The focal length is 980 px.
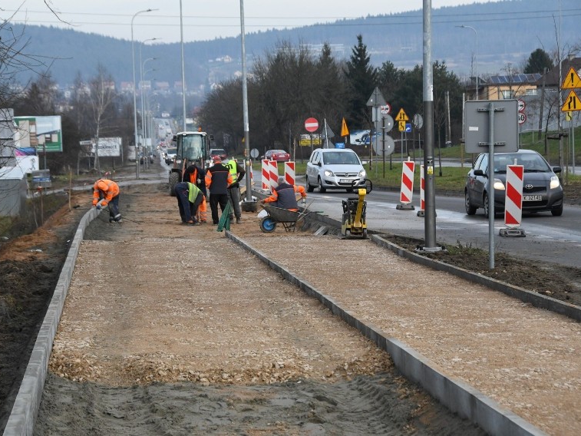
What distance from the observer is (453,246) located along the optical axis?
16.3 metres

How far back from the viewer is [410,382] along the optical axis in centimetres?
754

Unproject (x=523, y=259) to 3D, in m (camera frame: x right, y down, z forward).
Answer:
(3.58, 0.63, 15.21)

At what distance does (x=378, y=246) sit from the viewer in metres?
17.8

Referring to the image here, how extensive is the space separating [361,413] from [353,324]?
102 inches

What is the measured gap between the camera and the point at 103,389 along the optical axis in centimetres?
780

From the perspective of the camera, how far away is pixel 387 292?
38.7 ft

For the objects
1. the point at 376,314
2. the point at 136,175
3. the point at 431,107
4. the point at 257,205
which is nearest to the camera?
the point at 376,314

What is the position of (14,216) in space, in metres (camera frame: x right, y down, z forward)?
(-10.47, -0.07, 37.19)

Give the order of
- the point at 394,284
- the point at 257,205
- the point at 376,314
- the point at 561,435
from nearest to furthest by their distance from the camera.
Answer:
the point at 561,435 → the point at 376,314 → the point at 394,284 → the point at 257,205

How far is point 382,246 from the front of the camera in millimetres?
17693

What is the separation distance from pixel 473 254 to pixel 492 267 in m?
1.87

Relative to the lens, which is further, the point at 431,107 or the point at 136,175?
the point at 136,175

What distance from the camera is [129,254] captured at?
17.2 m

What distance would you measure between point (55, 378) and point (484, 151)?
24.4ft

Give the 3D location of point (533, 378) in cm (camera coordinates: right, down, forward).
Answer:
(174, 115, 708)

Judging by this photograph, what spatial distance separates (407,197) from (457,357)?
18779 mm

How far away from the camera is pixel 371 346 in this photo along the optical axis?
8.80m

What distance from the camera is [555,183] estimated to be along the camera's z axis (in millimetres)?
22998

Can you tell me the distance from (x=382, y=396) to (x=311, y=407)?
1.86 ft

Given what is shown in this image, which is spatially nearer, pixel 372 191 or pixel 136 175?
pixel 372 191

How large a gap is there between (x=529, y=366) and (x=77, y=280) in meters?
7.82

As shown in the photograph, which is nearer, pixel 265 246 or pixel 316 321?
pixel 316 321
